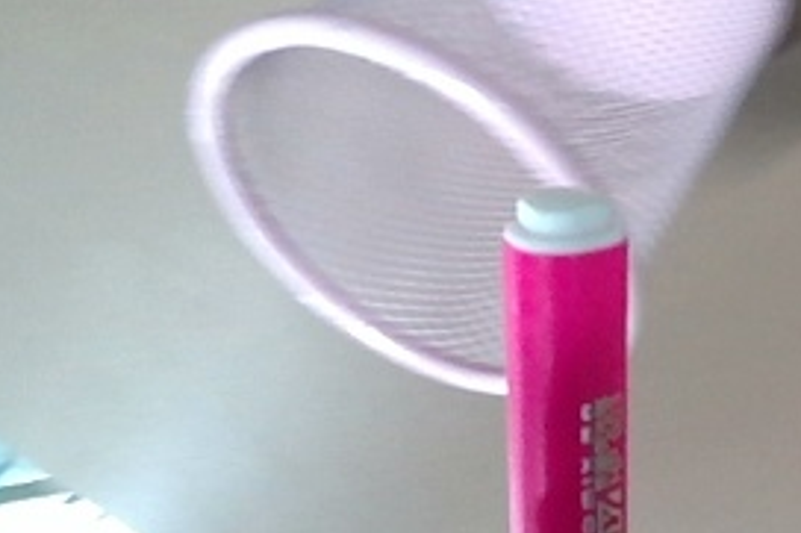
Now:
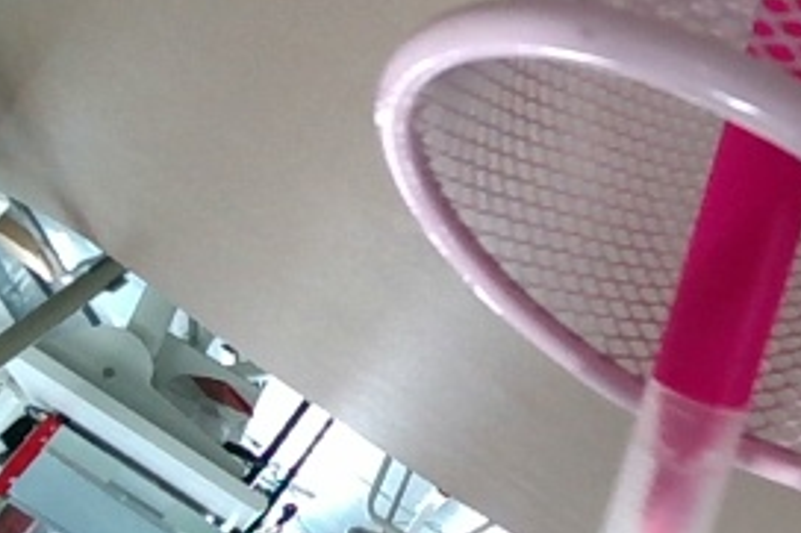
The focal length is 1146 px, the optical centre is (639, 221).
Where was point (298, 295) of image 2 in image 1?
[60, 364]
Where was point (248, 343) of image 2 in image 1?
out of view
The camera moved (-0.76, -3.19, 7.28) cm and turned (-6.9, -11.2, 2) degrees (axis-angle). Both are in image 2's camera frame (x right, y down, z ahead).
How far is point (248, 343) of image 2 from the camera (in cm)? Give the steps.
Same point in image 1: out of view, so can't triangulate
Depth by eye ≈ 81.3 cm
